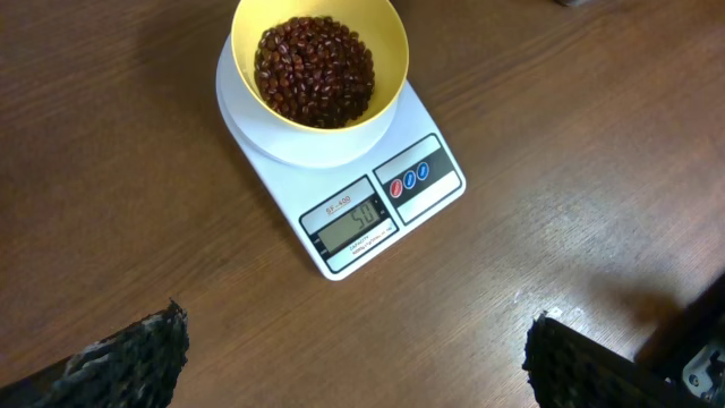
- Where in the image do you see a pale yellow bowl, and how far from the camera (in centimeters)?
- 389,51, 28 centimetres
- Compute the displacement from the fingertips to the beans at 314,69 in the end-effector frame. Report lengths in centimeters. A rough figure will do.
- left by 4 centimetres, up by 4 centimetres and forward by 22 centimetres
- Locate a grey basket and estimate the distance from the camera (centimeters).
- I can't answer that: there isn't a grey basket in the photo.
- The white scale at 390,215 sits on which side of the fingers, left or right?
- right
